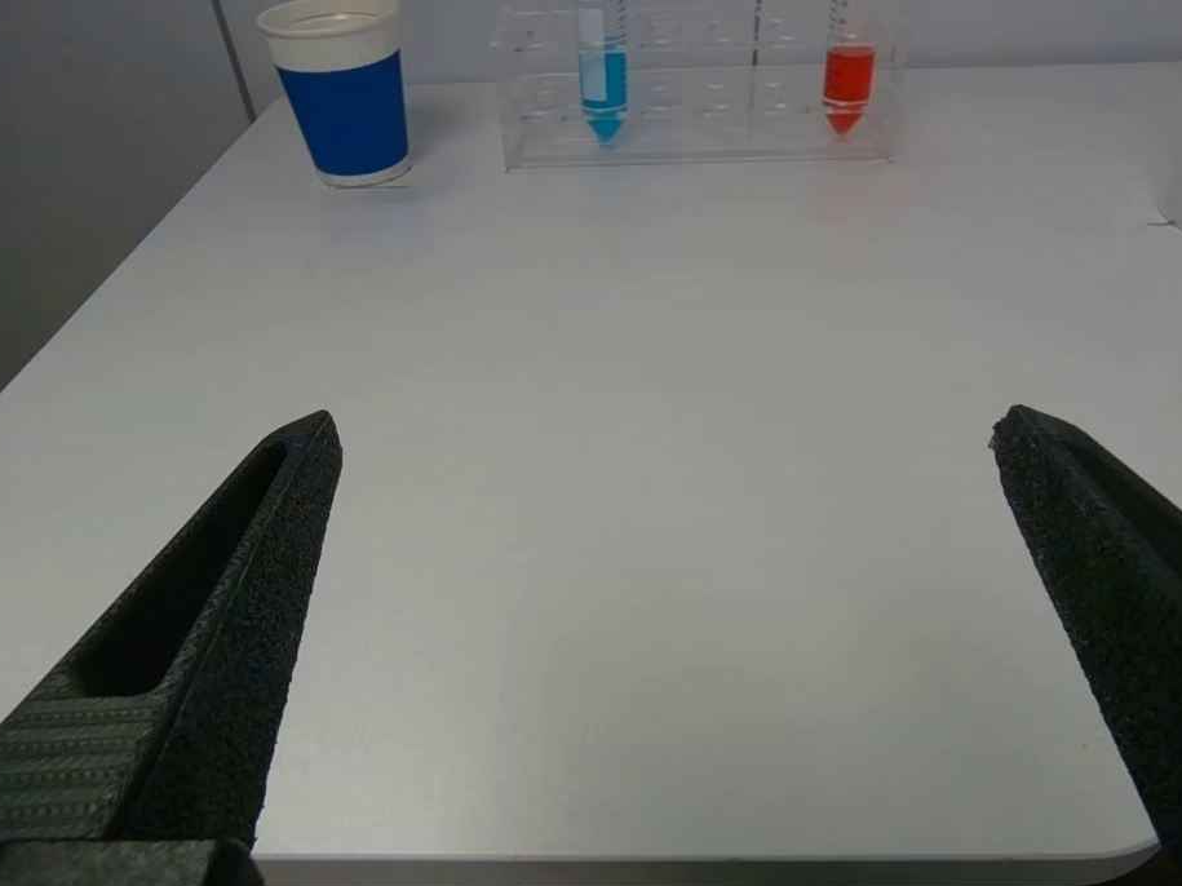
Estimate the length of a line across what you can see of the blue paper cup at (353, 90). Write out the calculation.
Actual size: about 6.5 cm
Endpoints: (288, 96), (402, 87)
Size in pixels = sqrt((402 - 288)^2 + (96 - 87)^2) = 114 px
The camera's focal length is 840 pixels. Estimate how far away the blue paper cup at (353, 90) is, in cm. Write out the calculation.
Distance from the camera = focal length * actual size / size in pixels = 840 * 6.5 / 114 = 47.9 cm
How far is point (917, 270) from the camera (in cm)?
41.1
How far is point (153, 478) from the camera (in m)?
0.326
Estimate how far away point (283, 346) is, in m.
0.389
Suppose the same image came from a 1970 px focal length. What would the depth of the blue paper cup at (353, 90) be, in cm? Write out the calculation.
Distance from the camera = focal length * actual size / size in pixels = 1970 * 6.5 / 114 = 112.3 cm
